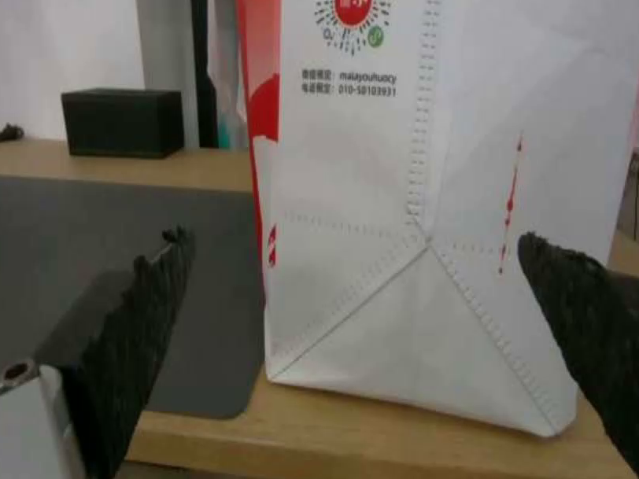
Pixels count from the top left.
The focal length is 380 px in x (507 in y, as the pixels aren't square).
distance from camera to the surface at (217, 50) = 12.9 inches.
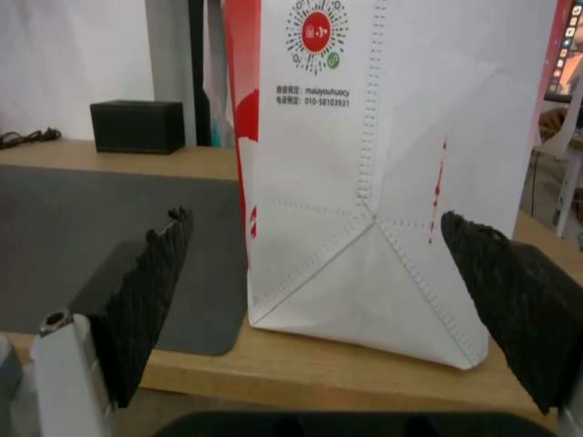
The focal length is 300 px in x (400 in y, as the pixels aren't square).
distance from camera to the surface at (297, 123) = 8.8 inches.
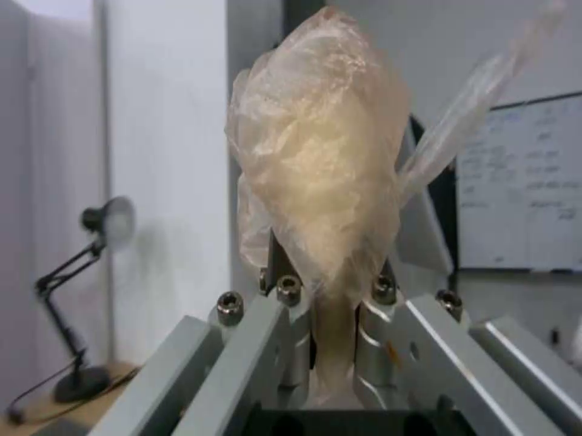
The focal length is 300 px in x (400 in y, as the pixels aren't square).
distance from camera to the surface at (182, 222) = 37.2 inches.
